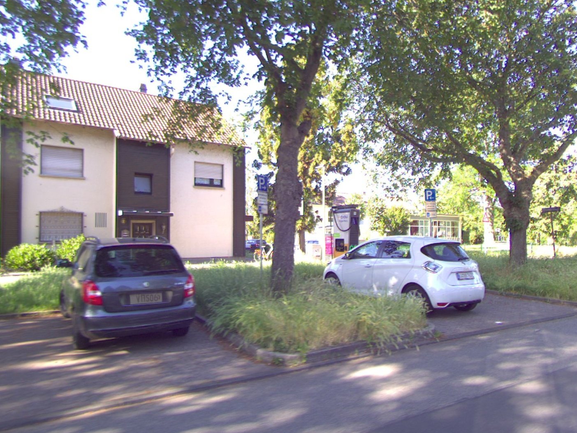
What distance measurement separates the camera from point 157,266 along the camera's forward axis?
18.0ft

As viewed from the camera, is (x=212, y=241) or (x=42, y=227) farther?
(x=212, y=241)

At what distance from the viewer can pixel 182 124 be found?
34.3 ft

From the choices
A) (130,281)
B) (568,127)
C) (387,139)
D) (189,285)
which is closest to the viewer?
(130,281)

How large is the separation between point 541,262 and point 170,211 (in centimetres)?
1592

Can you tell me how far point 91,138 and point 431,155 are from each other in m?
15.8

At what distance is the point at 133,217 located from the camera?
20.2 m

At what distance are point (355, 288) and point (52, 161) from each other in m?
17.0

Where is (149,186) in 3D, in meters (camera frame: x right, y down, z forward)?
(-7.17, -1.49, 20.83)

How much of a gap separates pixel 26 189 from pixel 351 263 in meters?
16.0

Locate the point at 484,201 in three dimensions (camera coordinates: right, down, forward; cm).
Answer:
(2564, -186, 5314)

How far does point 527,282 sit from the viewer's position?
10.8 metres

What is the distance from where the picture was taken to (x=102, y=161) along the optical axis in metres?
20.1

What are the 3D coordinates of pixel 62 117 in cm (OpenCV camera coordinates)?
(-1036, -434, 1859)

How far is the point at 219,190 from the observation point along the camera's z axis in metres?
23.6

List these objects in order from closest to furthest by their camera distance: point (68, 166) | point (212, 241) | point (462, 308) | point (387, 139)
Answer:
point (462, 308) < point (387, 139) < point (68, 166) < point (212, 241)

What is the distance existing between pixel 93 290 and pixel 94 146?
16.8m

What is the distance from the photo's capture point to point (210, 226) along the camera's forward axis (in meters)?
23.2

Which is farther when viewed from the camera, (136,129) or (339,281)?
(136,129)

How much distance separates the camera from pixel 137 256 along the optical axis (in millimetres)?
5471

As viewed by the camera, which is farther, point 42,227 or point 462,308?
point 42,227

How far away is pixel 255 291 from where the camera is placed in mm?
7669

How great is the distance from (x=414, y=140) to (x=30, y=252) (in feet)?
53.3
